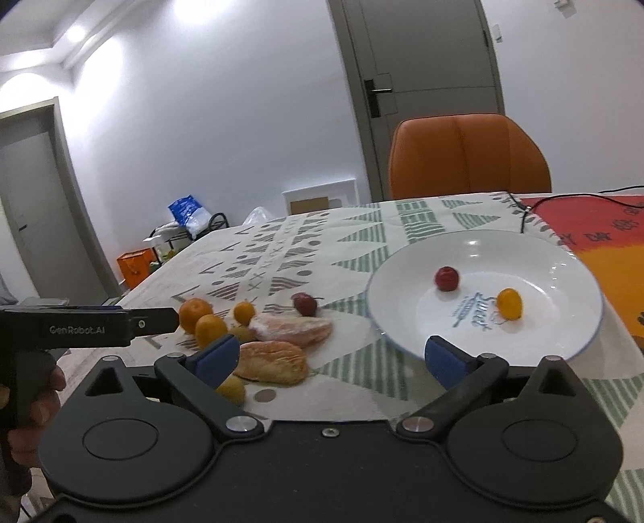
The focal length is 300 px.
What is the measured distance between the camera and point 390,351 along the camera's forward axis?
0.753 ft

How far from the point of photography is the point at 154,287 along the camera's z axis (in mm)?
447

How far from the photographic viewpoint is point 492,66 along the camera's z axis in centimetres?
123.6

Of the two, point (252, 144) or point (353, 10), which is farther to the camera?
point (252, 144)

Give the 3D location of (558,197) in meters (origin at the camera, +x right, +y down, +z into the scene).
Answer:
(0.442, -0.133, 0.450)

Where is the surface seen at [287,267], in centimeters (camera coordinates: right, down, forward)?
(-5.6, 0.2, 39.4)

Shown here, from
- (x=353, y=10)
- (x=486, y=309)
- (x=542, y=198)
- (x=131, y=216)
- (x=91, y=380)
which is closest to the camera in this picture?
(x=91, y=380)

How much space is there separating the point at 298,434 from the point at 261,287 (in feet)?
1.05

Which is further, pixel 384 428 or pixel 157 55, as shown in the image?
pixel 157 55

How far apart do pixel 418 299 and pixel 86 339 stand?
0.27m

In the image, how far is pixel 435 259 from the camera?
299 mm

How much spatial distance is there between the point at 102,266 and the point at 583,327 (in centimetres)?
300.0

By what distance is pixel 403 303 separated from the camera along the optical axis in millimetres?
259

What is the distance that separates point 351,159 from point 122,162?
1.84m

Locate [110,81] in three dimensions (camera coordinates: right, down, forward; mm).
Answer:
(-1780, -1488, 1577)

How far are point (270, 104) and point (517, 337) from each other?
1.79m

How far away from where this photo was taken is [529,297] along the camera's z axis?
9.04 inches

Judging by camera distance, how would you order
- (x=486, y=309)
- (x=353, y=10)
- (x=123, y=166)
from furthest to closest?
(x=123, y=166)
(x=353, y=10)
(x=486, y=309)

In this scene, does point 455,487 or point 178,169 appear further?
point 178,169

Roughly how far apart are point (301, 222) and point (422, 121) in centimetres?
48.2

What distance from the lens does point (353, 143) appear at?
5.327ft

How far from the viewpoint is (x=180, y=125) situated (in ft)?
5.63

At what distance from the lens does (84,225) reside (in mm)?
1965
